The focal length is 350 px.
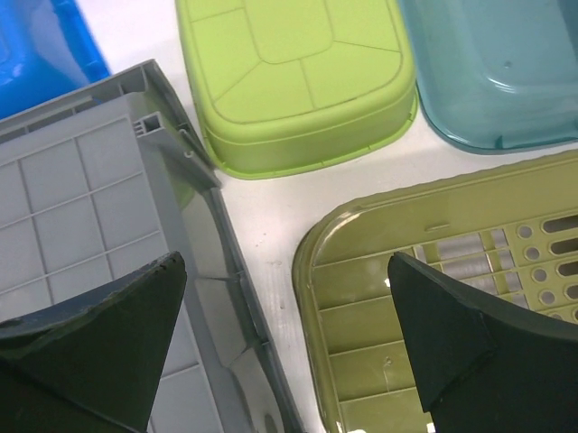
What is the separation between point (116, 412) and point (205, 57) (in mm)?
378

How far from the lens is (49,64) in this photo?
372mm

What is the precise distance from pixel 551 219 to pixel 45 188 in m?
0.389

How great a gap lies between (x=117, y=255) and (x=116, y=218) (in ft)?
0.095

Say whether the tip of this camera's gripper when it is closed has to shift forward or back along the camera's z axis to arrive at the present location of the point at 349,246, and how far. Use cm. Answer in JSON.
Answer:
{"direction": "forward", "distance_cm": 11.2}

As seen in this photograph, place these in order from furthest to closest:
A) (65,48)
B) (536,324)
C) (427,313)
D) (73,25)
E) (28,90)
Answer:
(73,25) > (65,48) > (28,90) > (427,313) > (536,324)

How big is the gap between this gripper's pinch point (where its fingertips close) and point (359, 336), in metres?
0.130

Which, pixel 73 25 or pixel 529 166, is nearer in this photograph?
pixel 529 166

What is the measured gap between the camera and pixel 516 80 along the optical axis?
1.179 ft

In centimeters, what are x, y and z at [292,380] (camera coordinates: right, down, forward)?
(0.2, 17.9, 38.8)

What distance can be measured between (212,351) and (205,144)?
270 millimetres

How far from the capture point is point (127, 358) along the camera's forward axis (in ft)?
0.321

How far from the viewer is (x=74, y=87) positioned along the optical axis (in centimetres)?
40.3

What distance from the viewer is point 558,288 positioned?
9.53 inches

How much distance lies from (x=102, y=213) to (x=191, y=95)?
0.808 feet

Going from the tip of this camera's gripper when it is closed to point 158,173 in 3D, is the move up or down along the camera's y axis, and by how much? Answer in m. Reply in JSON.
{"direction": "up", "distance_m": 0.054}

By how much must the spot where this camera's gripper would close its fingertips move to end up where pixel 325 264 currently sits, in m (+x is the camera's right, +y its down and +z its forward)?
(0.028, 0.016, 0.112)

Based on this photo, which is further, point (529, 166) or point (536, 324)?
point (529, 166)

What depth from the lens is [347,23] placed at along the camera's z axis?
379mm

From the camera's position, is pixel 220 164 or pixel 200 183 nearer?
pixel 200 183

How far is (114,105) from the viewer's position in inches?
11.38

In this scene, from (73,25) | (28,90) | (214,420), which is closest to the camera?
(214,420)

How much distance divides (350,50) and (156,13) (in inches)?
12.21

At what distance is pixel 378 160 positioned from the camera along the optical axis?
0.429 metres

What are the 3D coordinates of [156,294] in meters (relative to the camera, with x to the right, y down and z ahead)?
(-0.045, 0.025, 0.118)

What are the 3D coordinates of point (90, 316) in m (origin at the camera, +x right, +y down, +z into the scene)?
(-0.047, 0.023, 0.082)

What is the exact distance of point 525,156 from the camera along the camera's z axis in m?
0.407
